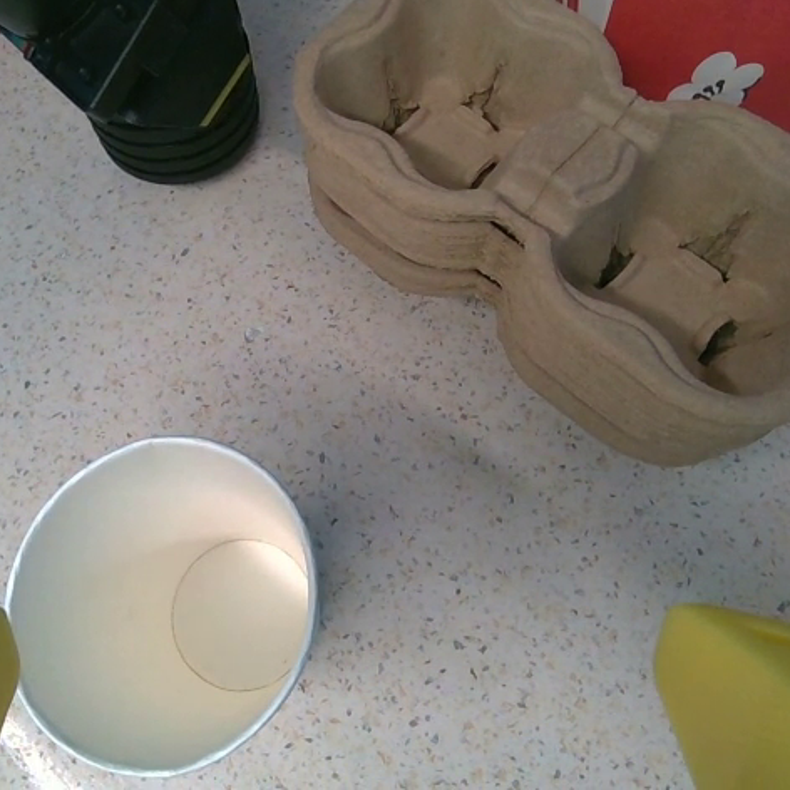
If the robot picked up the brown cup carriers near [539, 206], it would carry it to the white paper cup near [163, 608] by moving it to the left in the frame.
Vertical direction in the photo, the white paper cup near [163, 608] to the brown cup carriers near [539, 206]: up.
